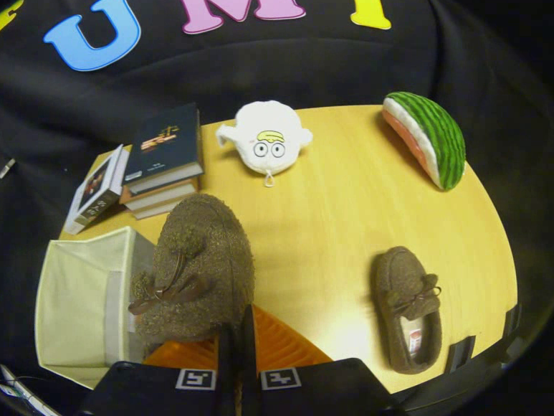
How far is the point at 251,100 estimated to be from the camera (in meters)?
0.682

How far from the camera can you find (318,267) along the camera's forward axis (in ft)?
1.229

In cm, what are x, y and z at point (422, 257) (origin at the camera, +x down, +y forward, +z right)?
(9.6, 35.7, 26.5)

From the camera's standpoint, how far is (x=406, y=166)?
48.2cm

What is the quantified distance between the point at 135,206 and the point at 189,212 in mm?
356

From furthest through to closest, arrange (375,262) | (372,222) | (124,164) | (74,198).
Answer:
1. (74,198)
2. (124,164)
3. (372,222)
4. (375,262)

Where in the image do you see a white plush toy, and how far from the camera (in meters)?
(267, 138), 0.444 meters

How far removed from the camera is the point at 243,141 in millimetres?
460

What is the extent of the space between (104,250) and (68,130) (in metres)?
0.719

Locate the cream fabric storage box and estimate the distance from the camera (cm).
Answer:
[79, 304], 26.7 cm

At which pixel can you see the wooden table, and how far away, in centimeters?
[333, 219], 42.5 centimeters

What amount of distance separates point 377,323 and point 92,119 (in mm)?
1018

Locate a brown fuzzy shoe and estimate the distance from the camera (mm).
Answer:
[198,269], 130 mm

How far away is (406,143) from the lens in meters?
0.477

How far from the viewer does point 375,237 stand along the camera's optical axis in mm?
394

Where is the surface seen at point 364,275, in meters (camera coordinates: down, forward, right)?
(0.123, 0.355, 0.147)

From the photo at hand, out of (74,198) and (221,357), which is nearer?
(221,357)

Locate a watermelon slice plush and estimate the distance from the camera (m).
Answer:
(430, 139), 0.383 m

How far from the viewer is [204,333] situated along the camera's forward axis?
0.320 feet

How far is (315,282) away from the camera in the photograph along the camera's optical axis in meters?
0.359

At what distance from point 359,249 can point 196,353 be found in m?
0.351

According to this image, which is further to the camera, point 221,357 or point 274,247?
point 274,247
